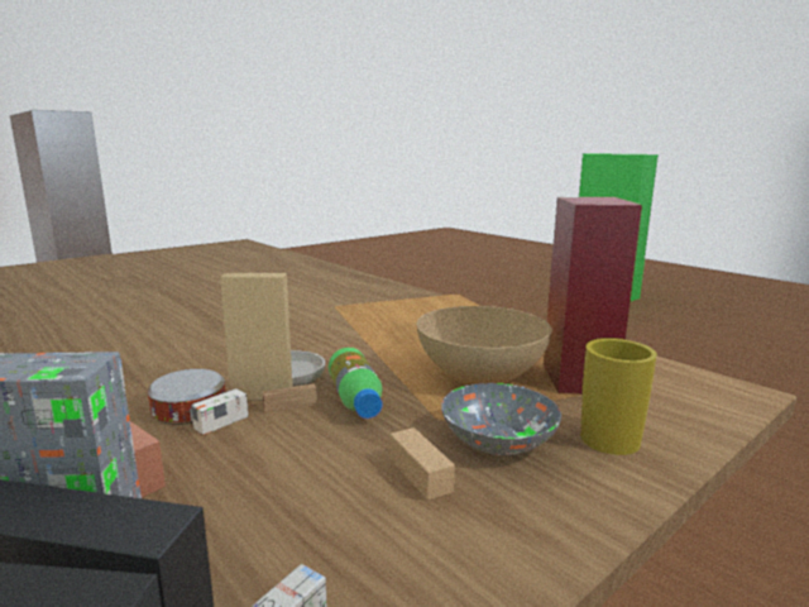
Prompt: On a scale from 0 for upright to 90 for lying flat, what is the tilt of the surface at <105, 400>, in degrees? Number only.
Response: 0

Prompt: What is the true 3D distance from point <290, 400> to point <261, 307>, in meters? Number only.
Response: 0.115

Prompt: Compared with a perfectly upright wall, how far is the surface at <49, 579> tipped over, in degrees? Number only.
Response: 90

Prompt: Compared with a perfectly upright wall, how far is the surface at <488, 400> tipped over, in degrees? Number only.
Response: 37

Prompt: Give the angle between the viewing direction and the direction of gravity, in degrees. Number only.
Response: 74

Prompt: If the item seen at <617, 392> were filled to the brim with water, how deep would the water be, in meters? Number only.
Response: 0.100

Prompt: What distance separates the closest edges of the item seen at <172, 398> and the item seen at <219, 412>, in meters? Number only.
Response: 0.007

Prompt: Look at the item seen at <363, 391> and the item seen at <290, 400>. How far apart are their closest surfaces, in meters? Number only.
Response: 0.024

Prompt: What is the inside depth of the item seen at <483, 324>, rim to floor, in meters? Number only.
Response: 0.074

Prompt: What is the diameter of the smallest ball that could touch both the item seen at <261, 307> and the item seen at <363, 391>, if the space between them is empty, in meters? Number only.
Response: 0.048

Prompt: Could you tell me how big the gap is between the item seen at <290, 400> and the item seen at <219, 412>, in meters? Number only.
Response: 0.020

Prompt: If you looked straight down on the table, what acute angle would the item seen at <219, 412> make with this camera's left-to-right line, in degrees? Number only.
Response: 48

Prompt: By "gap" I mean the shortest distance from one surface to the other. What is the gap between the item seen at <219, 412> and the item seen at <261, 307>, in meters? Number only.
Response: 0.029

